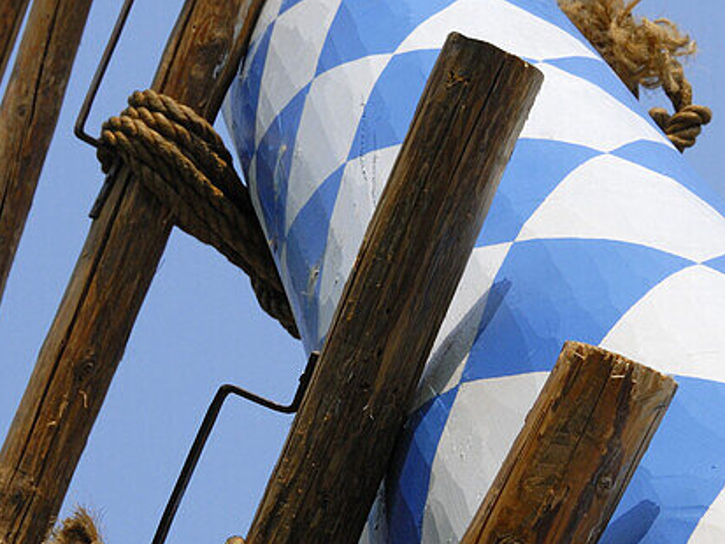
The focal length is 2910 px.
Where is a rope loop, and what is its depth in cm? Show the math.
Pixel: (195, 186)
Opposite edges: (127, 100), (295, 336)
Apparent size = sqrt((295 - 127)**2 + (336 - 100)**2) = 290 px
True size ~ 46.6 cm
Distance from the camera = focal length * true size / apparent size = 2910 * 46.6 / 290 = 467.6 cm
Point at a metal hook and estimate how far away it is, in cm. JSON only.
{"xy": [183, 486], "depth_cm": 423.4}
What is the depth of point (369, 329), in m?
3.68
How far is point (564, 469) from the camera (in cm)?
325.6
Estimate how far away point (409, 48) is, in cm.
438.2
